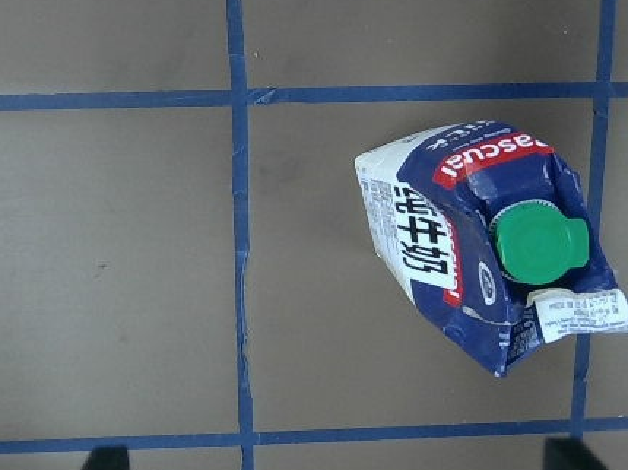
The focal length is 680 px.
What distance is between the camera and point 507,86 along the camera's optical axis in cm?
44.1

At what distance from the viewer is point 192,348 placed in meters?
0.464

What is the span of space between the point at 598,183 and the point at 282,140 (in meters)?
0.212

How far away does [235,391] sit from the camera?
474 millimetres

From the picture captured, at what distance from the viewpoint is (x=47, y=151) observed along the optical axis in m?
0.425

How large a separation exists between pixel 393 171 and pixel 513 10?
16.1 centimetres

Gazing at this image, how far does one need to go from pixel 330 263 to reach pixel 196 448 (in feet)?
0.538

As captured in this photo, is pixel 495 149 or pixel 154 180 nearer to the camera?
pixel 495 149

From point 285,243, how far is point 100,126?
0.142 metres

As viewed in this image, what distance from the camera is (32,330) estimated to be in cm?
45.3

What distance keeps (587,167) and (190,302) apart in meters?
0.280

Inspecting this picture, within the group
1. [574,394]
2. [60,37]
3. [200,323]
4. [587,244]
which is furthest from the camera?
[574,394]

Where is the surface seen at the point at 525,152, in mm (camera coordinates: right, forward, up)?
(85, 279, 34)

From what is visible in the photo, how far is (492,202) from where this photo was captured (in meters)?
0.272

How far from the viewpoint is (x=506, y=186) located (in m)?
0.273

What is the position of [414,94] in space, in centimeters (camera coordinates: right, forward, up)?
(6.4, 43.7, 9.1)

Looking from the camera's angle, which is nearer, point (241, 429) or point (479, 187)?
point (479, 187)

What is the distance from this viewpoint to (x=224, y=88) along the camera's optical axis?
426mm

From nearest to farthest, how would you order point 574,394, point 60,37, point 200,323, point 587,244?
point 587,244, point 60,37, point 200,323, point 574,394

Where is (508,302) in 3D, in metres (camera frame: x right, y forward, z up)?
(0.074, 0.264, -0.026)

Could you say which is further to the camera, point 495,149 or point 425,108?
point 425,108

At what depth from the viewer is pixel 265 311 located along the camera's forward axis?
0.463 meters

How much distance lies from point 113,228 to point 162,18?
138 mm
